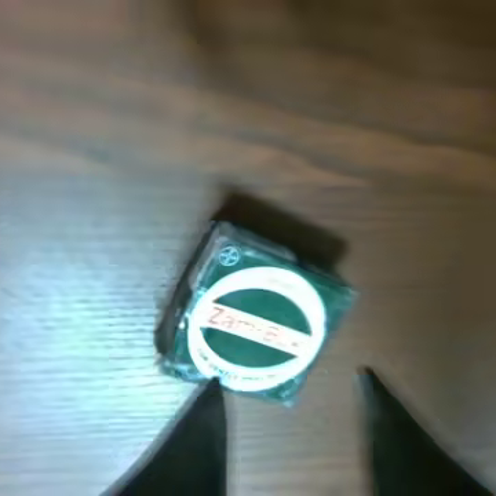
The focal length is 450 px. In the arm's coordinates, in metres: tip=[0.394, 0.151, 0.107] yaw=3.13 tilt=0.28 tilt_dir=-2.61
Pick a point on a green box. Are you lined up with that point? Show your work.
Green box: pixel (259, 307)
Spot straight below the gripper: (230, 278)
Error right in the picture: about 0.011 m
Error up in the picture: about -0.013 m
Picture right, in the arm's axes = (cos(yaw), sin(yaw)) = (cos(3.13), sin(3.13)) = (-1.000, 0.012)
Picture up, in the arm's axes = (-sin(yaw), cos(yaw)) = (-0.012, -1.000)
Move = error right * picture right + error up * picture up = 0.011 * (-1.000, 0.012) + (-0.013) * (-0.012, -1.000) = (-0.011, 0.013) m
New position = tip + move = (0.394, 0.151) + (-0.011, 0.013) = (0.383, 0.164) m
Length of the move = sqrt((-0.011)^2 + 0.013^2) = 0.017 m
Lined up (within 0.02 m)? 0.017 < 0.02, so yes
